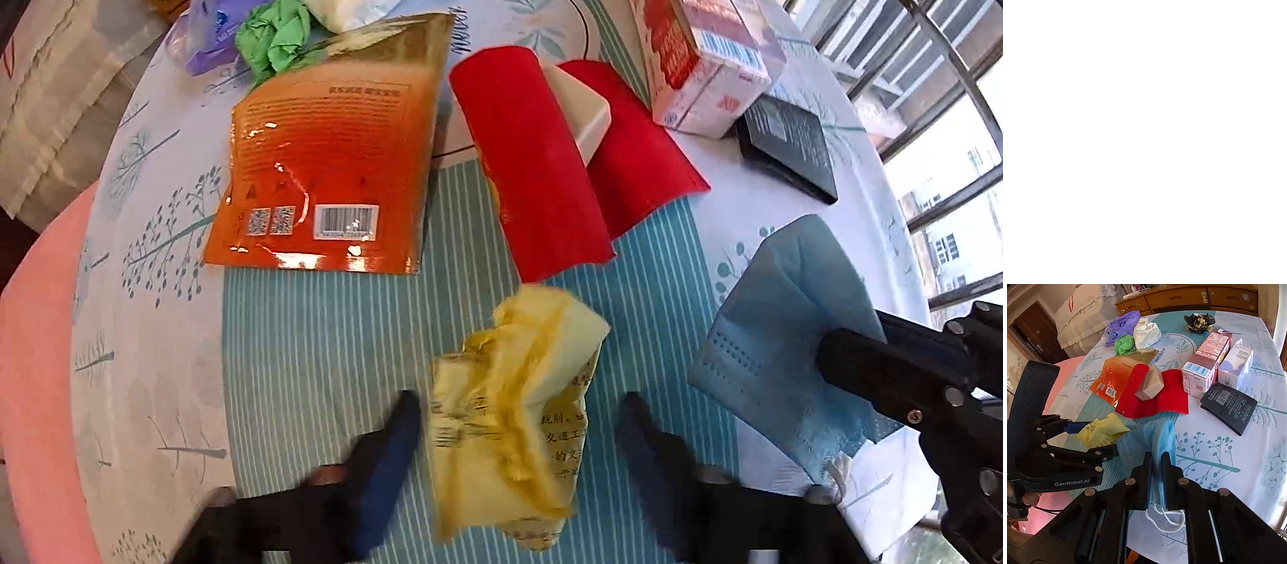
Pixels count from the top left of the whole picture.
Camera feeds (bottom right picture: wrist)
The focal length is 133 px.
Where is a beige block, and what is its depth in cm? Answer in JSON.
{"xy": [1150, 382], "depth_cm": 20.2}
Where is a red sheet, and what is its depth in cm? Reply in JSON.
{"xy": [1161, 400], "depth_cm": 20.4}
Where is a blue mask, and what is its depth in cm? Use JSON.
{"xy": [1147, 434], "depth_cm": 13.4}
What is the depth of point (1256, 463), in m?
0.130
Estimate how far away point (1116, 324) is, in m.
0.294
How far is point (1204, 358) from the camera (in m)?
0.164
